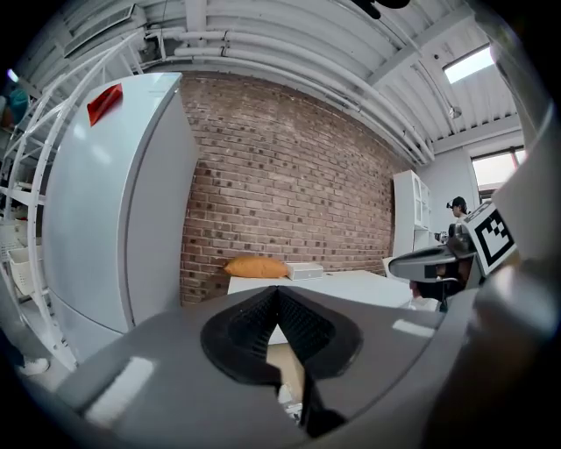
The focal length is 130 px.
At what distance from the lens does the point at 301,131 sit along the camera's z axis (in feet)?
3.499

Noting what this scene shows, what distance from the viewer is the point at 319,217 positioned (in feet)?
3.544

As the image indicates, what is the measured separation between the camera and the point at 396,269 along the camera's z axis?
6.04 inches

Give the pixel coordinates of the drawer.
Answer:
(288,364)

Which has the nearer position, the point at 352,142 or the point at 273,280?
the point at 273,280

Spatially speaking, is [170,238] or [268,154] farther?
[268,154]

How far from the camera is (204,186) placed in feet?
2.691

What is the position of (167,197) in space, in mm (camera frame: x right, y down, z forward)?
(-482, -109, 475)

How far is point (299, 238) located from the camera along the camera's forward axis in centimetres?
101.7

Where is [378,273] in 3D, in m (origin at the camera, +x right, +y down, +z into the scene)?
(1.223, 0.621, 1.339)

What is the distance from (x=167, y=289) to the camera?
0.521 metres

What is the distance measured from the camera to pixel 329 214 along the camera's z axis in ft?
3.647

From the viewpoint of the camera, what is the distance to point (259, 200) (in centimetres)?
93.2

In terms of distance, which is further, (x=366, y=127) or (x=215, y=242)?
(x=366, y=127)

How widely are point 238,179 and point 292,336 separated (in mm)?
946

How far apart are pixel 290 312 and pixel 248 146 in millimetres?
1078

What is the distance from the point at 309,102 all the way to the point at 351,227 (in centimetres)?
142.0

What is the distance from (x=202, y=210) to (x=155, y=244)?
0.434m
